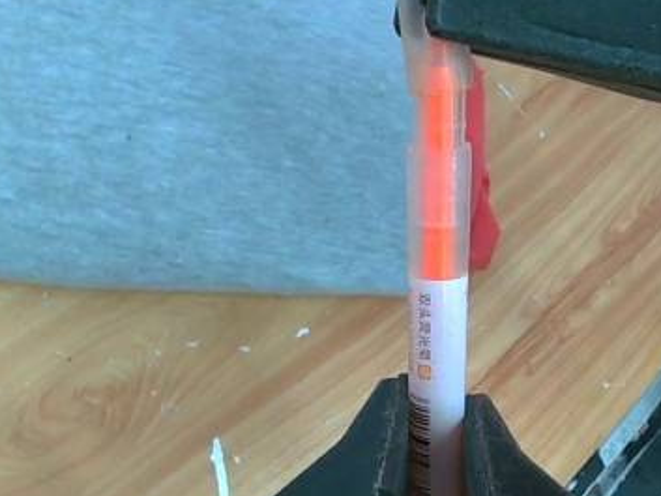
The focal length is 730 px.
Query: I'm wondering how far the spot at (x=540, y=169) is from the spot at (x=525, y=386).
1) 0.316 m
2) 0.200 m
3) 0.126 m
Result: 3
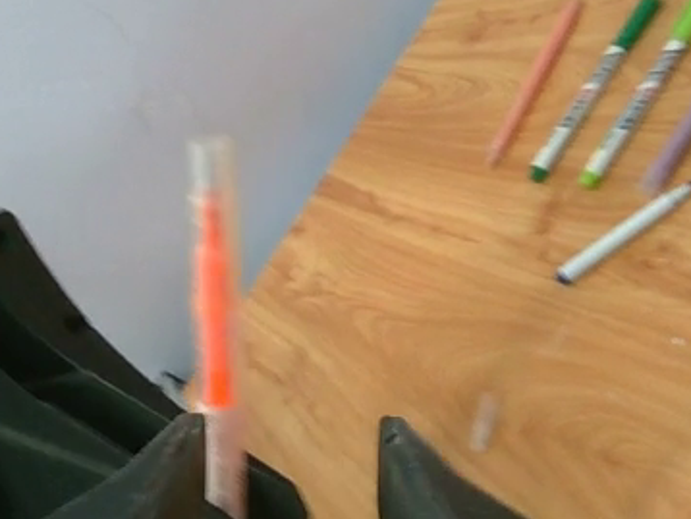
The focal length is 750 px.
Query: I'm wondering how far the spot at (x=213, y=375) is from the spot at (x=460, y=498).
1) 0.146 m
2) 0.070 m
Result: 2
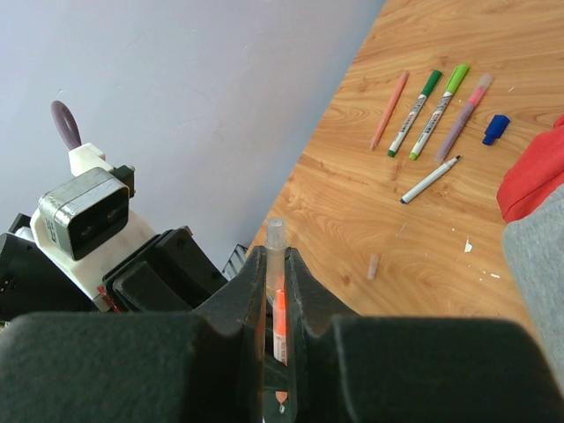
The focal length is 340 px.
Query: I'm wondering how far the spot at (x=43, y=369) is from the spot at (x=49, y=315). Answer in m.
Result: 0.005 m.
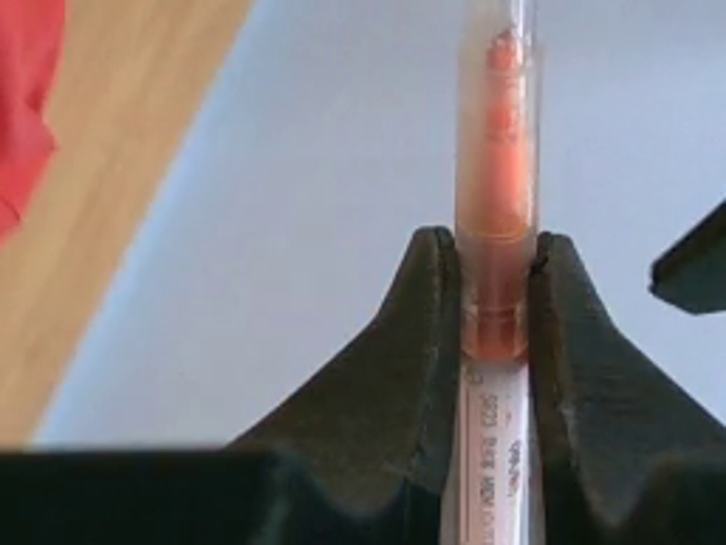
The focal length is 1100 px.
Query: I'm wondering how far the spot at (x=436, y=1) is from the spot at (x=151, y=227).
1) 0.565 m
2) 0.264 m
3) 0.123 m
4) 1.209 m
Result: 2
